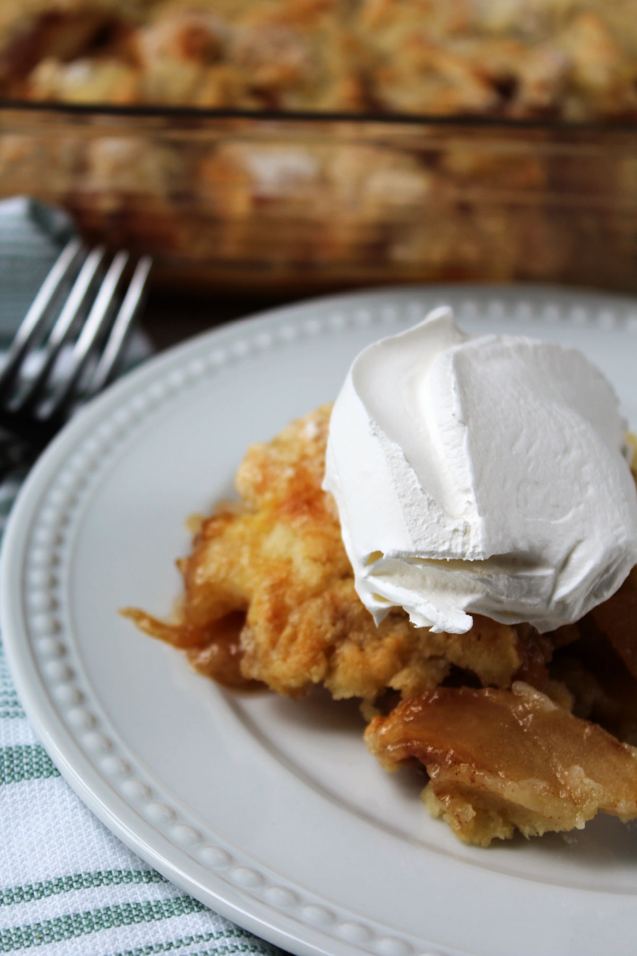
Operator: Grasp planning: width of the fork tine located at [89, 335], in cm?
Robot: 0.4
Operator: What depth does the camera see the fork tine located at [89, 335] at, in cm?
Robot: 36.4
